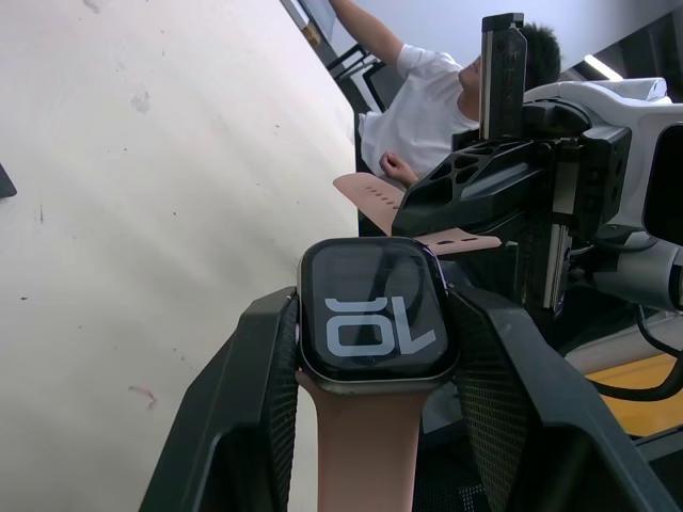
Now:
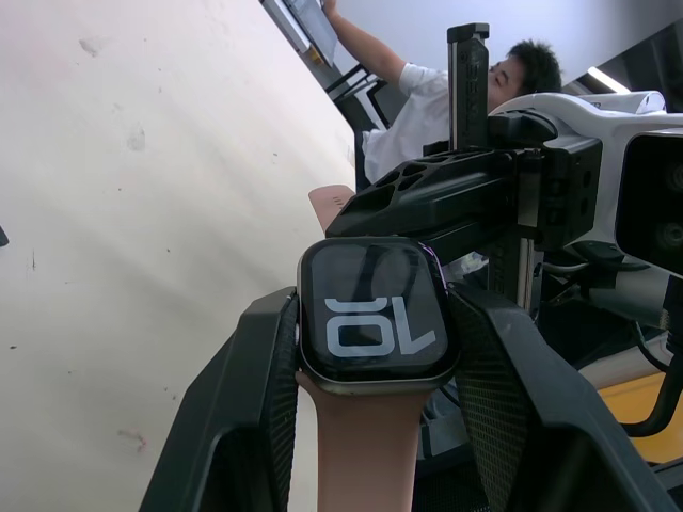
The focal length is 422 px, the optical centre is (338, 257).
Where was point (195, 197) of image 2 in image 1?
[200, 163]
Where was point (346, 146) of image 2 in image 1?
[346, 124]
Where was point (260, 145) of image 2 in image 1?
[263, 116]
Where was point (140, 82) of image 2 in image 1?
[143, 43]
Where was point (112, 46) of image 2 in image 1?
[114, 3]
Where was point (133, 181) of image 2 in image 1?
[139, 143]
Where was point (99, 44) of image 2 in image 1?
[101, 0]
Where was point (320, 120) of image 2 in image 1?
[320, 96]
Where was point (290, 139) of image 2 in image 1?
[292, 112]
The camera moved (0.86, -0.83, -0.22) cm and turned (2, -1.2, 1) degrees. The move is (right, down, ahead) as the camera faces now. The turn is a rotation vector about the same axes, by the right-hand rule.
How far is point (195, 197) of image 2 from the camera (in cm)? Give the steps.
Match in image 1: (200, 163)
Lens distortion: small
Without the rotation = (200, 163) rotated by (-2, 1.2, -1) degrees = (209, 181)
Disparity in y = 181 - 197 = -16 px
Pixels from centre = 181 - 257 = -76 px
Depth = (focal length * move down - pixels from centre * move ahead) / disparity = (422 * (-0.83) - (-76) * (-0.22)) / (-16) = (-350.26 - 16.72) / (-16) = -366.98 / (-16) = 22.9 cm
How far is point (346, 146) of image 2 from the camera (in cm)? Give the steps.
Match in image 1: (346, 124)
Lens distortion: small
Without the rotation = (346, 124) rotated by (-2, 1.2, -1) degrees = (353, 140)
Disparity in x = 353 - 346 = 7 px, too small to triangulate
Depth ~ 57.8 cm
